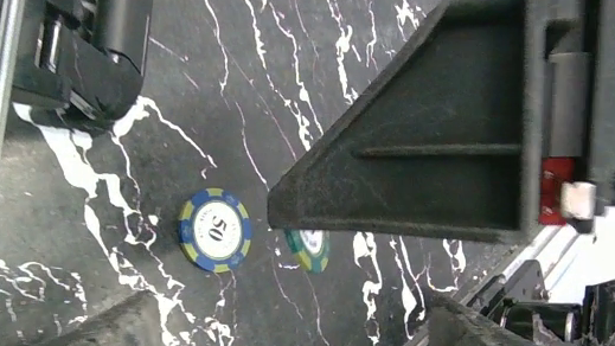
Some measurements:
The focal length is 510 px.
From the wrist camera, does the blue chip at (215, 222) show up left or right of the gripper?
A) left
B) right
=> A
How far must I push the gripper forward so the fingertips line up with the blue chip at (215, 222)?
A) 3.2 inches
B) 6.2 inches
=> A
